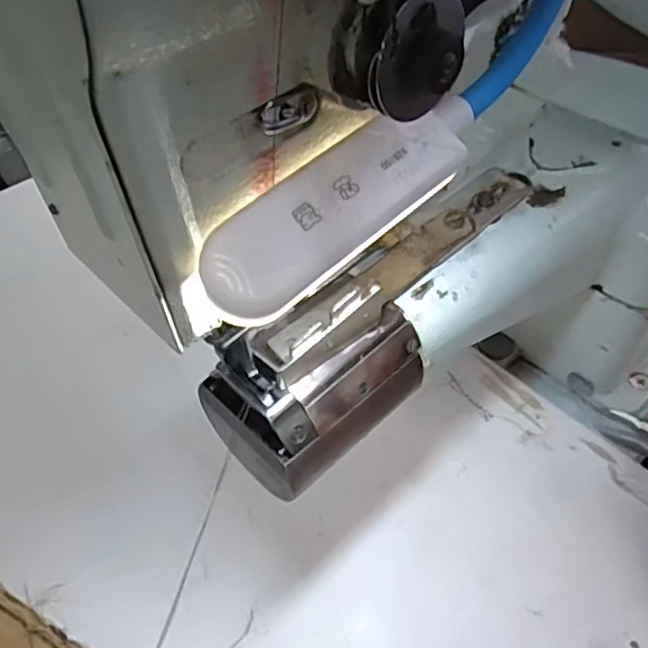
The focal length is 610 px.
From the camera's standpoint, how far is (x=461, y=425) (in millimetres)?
409

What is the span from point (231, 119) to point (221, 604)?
0.29m

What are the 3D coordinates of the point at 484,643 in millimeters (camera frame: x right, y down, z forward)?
(87, 172, 327)

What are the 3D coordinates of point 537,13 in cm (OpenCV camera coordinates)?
(5.9, -8.6, 16.8)

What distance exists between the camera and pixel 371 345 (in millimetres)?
256

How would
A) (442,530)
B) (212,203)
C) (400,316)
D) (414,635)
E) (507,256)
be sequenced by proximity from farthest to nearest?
(442,530) > (414,635) > (507,256) > (400,316) > (212,203)

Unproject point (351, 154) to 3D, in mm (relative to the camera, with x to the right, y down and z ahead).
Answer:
(7, -42, 149)

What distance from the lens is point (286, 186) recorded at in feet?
0.47

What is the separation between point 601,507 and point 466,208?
20.9 cm

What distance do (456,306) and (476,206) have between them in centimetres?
5.8

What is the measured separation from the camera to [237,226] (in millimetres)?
136

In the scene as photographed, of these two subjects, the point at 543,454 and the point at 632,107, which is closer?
the point at 632,107

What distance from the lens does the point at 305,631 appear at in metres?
0.33

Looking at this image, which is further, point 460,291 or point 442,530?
point 442,530

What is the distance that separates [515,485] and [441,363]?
99 millimetres

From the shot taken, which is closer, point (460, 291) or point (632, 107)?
point (460, 291)

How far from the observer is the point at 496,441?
400 millimetres

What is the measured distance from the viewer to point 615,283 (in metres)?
0.36

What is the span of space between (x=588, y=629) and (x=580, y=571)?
0.03 metres

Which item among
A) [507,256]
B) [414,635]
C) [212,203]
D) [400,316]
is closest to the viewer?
[212,203]

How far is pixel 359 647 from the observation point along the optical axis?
1.078 ft

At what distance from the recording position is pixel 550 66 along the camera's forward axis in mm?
354

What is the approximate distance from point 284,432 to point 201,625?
0.17 m
